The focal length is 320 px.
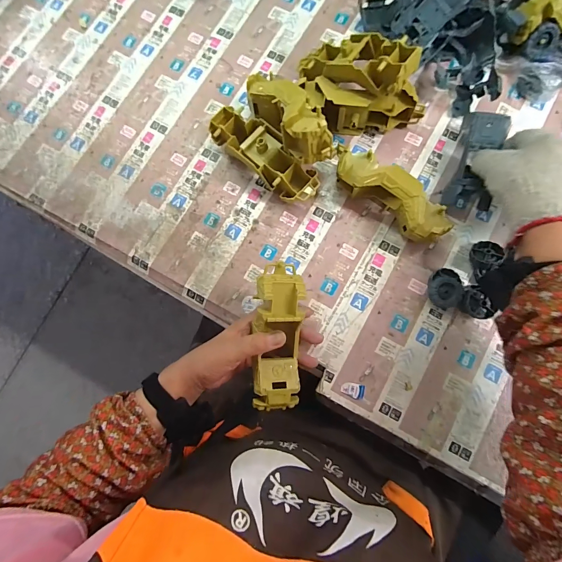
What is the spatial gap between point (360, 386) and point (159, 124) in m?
0.483

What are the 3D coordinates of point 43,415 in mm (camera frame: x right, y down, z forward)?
(-944, 537, 1286)

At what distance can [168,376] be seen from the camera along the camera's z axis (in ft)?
1.250

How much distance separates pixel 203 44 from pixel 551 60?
0.513 metres

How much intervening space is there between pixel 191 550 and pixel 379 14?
0.676 meters

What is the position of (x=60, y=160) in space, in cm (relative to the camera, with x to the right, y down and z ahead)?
(-34.5, -18.8, 50.4)

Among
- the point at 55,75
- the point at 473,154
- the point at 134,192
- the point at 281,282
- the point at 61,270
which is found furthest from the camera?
the point at 61,270

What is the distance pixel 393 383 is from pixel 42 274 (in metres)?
1.384

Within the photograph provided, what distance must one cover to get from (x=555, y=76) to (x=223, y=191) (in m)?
0.480

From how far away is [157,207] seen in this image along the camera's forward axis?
474 mm

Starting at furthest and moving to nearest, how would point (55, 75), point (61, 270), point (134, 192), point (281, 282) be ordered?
1. point (61, 270)
2. point (55, 75)
3. point (134, 192)
4. point (281, 282)

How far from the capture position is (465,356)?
422 millimetres

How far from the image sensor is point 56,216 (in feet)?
1.590

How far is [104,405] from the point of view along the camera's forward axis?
1.193 ft

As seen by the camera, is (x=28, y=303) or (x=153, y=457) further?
(x=28, y=303)

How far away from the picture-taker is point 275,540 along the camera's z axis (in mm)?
259

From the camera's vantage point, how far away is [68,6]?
21.82 inches

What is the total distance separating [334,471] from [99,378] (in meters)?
1.234

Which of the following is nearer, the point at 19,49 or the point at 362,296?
the point at 362,296

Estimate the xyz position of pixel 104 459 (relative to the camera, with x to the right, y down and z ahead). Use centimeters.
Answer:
(-18.4, 18.7, 33.8)

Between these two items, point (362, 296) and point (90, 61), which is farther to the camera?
point (90, 61)

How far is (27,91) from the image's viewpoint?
0.531 m

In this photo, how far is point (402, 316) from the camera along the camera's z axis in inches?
16.89
